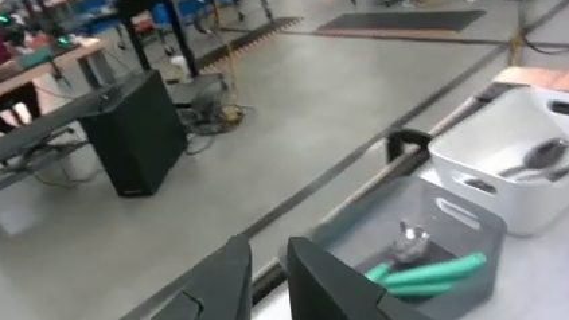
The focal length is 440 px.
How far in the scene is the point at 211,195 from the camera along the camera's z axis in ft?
7.676

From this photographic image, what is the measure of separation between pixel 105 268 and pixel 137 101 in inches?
37.31

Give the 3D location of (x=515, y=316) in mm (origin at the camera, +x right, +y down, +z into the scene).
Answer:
(221, 151, 441)

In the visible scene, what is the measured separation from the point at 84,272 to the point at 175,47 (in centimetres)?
247.5

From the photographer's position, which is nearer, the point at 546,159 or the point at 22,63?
the point at 546,159

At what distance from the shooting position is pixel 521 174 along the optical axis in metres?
0.603

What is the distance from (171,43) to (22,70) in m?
1.864

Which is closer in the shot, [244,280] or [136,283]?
[244,280]

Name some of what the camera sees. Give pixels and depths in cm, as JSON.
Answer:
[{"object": "bins", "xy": [529, 167], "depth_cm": 60.1}]

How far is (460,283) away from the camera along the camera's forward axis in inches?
18.12

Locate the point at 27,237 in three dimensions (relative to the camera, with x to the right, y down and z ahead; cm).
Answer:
(-153.7, 46.1, 241.5)

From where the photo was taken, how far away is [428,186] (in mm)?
535

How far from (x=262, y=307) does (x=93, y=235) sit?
2.045 meters

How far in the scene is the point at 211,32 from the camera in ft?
13.611

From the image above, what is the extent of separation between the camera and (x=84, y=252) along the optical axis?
7.104 feet

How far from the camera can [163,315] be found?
0.063 meters

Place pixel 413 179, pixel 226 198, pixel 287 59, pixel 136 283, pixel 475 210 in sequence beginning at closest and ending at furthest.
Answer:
1. pixel 475 210
2. pixel 413 179
3. pixel 136 283
4. pixel 226 198
5. pixel 287 59

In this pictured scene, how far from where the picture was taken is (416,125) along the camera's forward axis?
97.14 inches
